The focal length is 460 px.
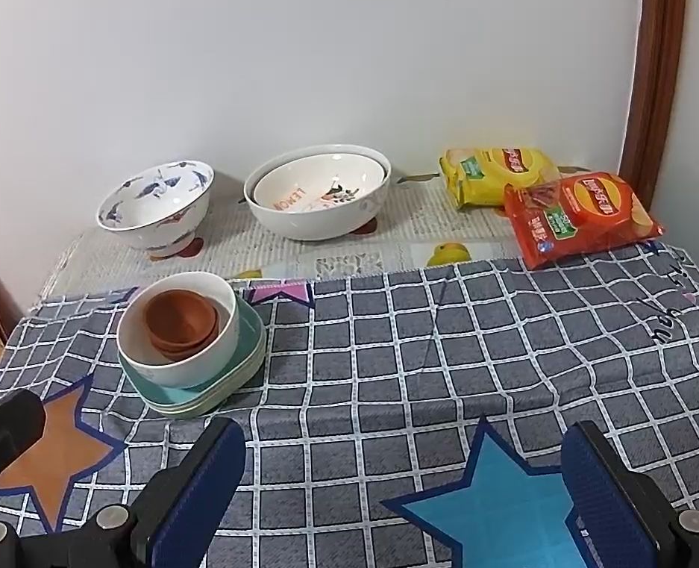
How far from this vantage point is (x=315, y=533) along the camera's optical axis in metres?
0.31

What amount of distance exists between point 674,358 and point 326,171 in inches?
20.83

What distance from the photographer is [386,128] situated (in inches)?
26.56

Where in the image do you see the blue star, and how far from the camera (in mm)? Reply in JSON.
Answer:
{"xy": [506, 525], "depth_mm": 291}

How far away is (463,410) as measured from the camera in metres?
0.37

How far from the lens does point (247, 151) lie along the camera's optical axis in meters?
0.69

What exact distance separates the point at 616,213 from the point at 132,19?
72.0 cm

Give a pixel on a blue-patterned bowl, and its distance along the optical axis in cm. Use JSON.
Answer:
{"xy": [156, 204], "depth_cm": 67.5}

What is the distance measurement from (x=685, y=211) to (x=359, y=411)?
624mm

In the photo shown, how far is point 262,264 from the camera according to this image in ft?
1.88

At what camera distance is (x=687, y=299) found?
416 millimetres

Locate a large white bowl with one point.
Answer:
(320, 199)

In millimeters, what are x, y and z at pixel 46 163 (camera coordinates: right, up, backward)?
(-535, 212, -657)

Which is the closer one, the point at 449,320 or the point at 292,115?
the point at 449,320

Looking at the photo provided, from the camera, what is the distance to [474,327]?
0.45 metres

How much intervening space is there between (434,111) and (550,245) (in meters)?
0.30

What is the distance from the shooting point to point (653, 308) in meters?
0.42

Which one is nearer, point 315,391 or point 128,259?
point 315,391

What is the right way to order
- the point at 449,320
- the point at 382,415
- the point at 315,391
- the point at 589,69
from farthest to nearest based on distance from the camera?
the point at 589,69 → the point at 449,320 → the point at 315,391 → the point at 382,415

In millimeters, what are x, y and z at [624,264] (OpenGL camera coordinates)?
(338, 27, -496)
